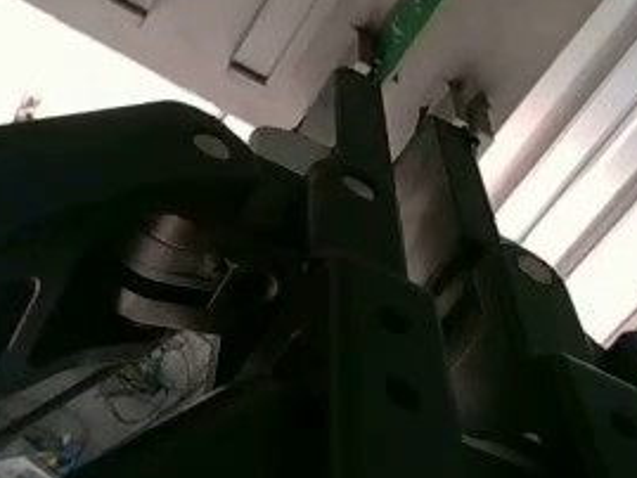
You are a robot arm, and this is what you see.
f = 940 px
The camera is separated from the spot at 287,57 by 30 centimetres.
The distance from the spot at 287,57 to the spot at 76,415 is 134 centimetres.
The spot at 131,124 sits 11 centimetres from the camera.
